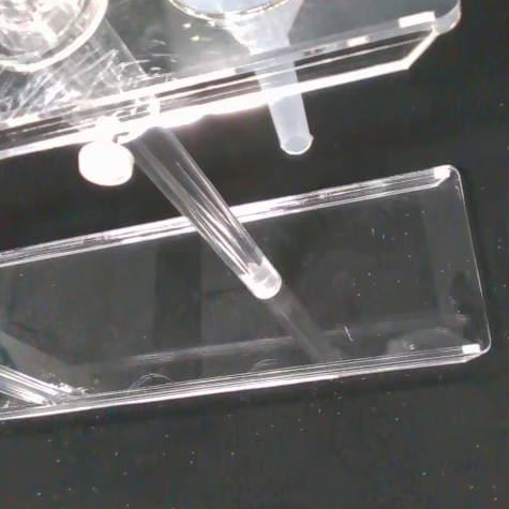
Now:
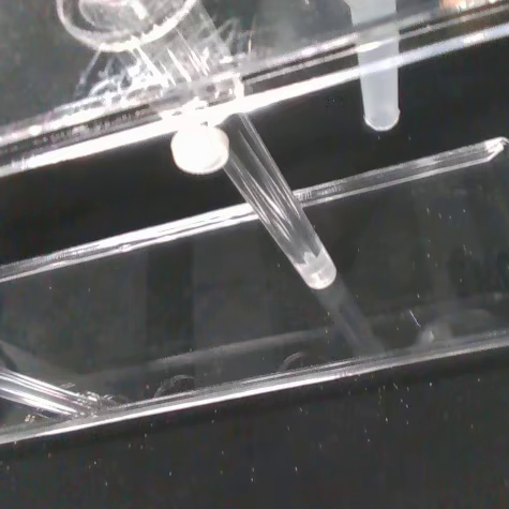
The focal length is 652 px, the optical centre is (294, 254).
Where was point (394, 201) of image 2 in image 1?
[344, 220]
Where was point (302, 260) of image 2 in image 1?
[246, 271]
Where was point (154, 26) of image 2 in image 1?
[59, 50]
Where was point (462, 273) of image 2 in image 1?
[399, 293]
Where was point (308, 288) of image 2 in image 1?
[256, 298]
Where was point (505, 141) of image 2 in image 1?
[451, 169]
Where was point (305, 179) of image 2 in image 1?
[265, 193]
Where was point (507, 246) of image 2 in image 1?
[443, 270]
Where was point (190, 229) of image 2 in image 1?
[152, 234]
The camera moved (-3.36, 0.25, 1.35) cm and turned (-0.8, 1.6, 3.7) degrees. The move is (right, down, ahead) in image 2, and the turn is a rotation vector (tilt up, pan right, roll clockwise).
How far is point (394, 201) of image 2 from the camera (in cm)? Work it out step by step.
Same point in image 1: (344, 220)
Lens distortion: small
With the camera's turn undone = (344, 220) rotated by (0.8, -1.6, -3.7) degrees = (323, 208)
Disparity in x = 323 - 394 = -71 px
Pixels from centre = 323 - 294 = 29 px
Depth = (focal length * move right - pixels from centre * move ahead) / disparity = (652 * (-3.36) - 29 * 1.35) / (-71) = (-2190.72 - 39.15) / (-71) = -2229.87 / (-71) = 31.4 cm
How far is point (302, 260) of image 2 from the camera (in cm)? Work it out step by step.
Same point in image 1: (246, 271)
Lens distortion: small
With the camera's turn undone = (246, 271) rotated by (0.8, -1.6, -3.7) degrees = (229, 266)
Disparity in x = 229 - 302 = -73 px
Pixels from centre = 229 - 294 = -65 px
Depth = (focal length * move right - pixels from centre * move ahead) / disparity = (652 * (-3.36) - (-65) * 1.35) / (-73) = (-2190.72 - (-87.75)) / (-73) = -2102.97 / (-73) = 28.8 cm
